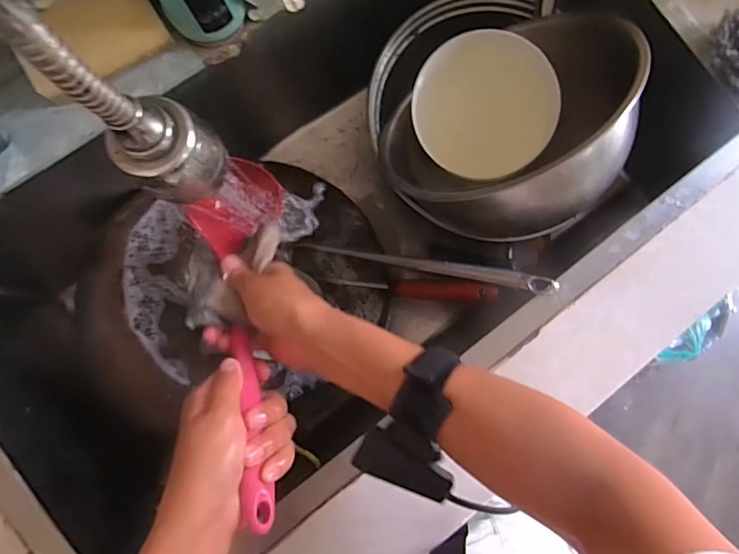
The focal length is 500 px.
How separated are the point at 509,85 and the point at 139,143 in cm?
40.5

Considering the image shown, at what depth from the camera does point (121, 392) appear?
0.574 m

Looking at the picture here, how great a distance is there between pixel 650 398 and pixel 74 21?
4.232 feet

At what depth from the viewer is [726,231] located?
432mm

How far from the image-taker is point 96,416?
549mm

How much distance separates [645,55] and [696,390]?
1100 mm

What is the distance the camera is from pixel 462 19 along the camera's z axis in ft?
1.839

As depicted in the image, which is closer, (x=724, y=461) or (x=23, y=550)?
(x=23, y=550)

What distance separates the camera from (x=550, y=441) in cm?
27.1

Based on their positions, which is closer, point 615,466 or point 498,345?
point 615,466

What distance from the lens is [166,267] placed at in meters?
0.619

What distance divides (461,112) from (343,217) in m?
0.183

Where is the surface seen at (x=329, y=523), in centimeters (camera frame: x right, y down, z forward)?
(-3.1, 20.8, 43.5)

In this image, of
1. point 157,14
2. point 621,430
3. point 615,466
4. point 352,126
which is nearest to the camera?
point 615,466

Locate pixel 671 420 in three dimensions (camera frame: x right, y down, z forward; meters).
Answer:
(0.754, 0.358, 1.160)

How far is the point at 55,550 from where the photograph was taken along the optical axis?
1.451 feet

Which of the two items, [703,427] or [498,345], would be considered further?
[703,427]

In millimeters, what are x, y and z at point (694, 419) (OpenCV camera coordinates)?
(823, 361, 1173)

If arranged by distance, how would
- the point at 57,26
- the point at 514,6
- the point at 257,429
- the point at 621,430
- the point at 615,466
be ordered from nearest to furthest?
the point at 615,466 → the point at 257,429 → the point at 57,26 → the point at 514,6 → the point at 621,430

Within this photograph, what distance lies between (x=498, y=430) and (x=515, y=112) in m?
0.376

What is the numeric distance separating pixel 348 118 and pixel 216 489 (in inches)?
19.79

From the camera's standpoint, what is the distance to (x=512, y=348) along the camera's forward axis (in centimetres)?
43.5

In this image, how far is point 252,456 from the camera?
333 mm
